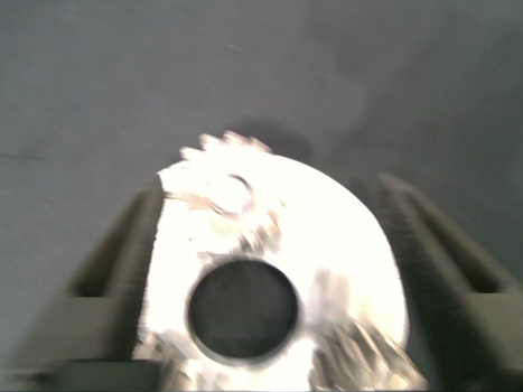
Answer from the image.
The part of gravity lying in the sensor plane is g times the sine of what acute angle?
4°
